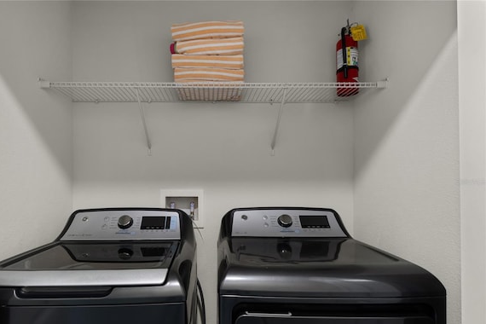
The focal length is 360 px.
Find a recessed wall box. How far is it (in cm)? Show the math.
Position in the image: (185, 203)
Opposite edges: (160, 190), (203, 212)
Apparent span = sqrt((203 - 160)^2 + (212 - 190)^2) = 48 px
Actual span ≈ 26.4 cm
Depth = focal length * actual span / apparent span = 360 * 26.4 / 48 = 198.0 cm
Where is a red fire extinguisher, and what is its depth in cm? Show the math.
Position in the image: (347, 62)
Opposite edges: (347, 95), (348, 21)
Apparent span = sqrt((348 - 347)^2 + (95 - 21)^2) = 74 px
Actual span ≈ 36.2 cm
Depth = focal length * actual span / apparent span = 360 * 36.2 / 74 = 176.1 cm
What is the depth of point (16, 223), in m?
1.45
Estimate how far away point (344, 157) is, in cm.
197.3
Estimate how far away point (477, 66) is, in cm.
80.7
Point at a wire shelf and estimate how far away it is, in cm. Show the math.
Position in the image: (211, 90)
Opposite edges: (43, 85), (385, 85)
Apparent span = 385 - 43 = 342 px
Actual span ≈ 179.3 cm
Depth = focal length * actual span / apparent span = 360 * 179.3 / 342 = 188.7 cm
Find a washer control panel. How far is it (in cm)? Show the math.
Position in the image: (124, 225)
Opposite edges: (67, 228), (179, 223)
Apparent span = sqrt((179 - 67)^2 + (228 - 223)^2) = 112 px
Actual span ≈ 52.3 cm
Depth = focal length * actual span / apparent span = 360 * 52.3 / 112 = 168.1 cm
